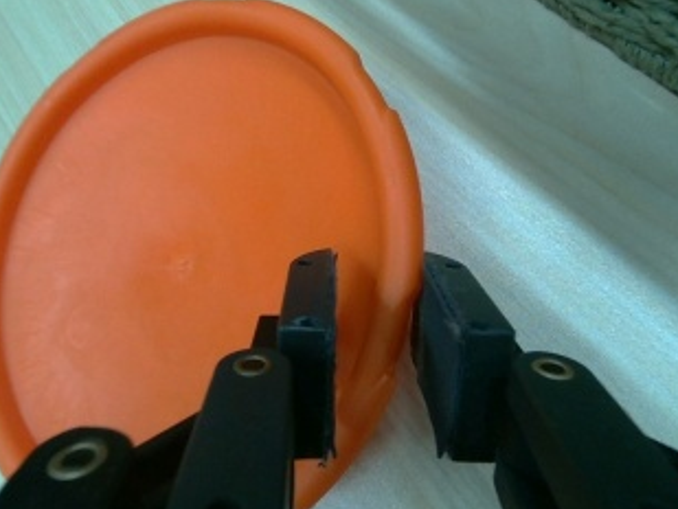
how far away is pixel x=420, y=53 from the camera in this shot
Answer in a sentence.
Along the camera's viewing axis, pixel x=420, y=53 is 5.9 inches out.
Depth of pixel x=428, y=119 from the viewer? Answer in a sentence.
The z-distance from the camera to pixel x=428, y=119 is 5.6 inches.
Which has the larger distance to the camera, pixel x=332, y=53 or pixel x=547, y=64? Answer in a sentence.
Of the two, pixel x=332, y=53 and pixel x=547, y=64, the farther is pixel x=547, y=64.
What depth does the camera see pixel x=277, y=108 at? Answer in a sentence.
Relative to the camera, pixel x=277, y=108 sits at a depth of 5.2 inches.
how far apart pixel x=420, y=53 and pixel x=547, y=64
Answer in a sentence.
In the real scene, pixel x=420, y=53 and pixel x=547, y=64 are separated by 1.5 inches, point to point.
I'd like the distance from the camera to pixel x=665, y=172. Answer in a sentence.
The camera is separated from pixel x=665, y=172 by 4.8 inches.
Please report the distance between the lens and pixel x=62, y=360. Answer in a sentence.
Relative to the camera, pixel x=62, y=360 sits at a depth of 5.3 inches.
